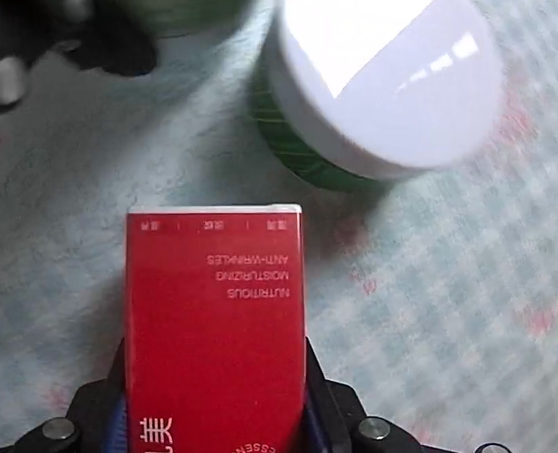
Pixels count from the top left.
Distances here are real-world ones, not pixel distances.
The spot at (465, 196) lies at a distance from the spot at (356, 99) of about 81mm.
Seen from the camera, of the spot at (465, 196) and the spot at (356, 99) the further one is the spot at (465, 196).
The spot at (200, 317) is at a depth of 85mm.
